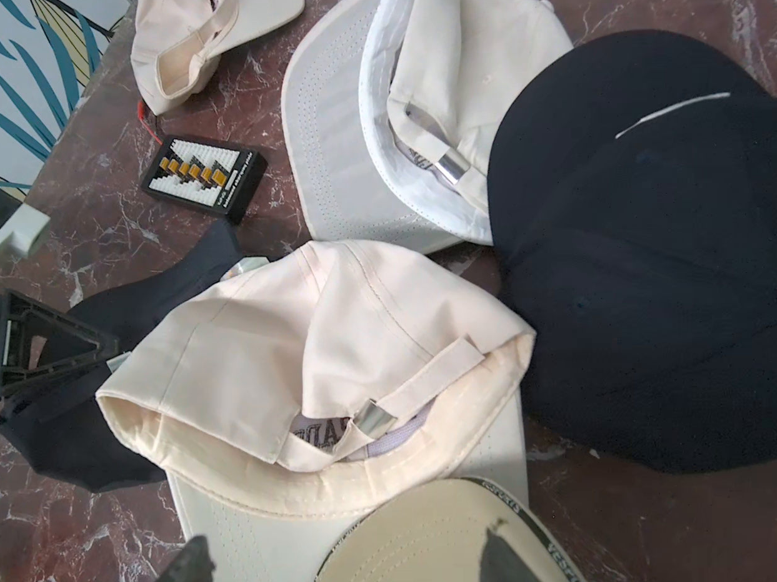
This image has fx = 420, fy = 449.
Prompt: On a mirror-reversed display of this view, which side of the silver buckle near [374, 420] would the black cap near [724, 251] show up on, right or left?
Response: left

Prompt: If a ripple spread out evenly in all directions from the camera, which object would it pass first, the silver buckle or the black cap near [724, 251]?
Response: the black cap

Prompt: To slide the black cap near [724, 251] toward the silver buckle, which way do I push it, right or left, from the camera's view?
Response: left

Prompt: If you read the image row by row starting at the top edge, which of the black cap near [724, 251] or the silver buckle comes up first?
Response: the black cap

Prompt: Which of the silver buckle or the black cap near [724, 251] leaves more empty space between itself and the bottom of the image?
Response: the black cap

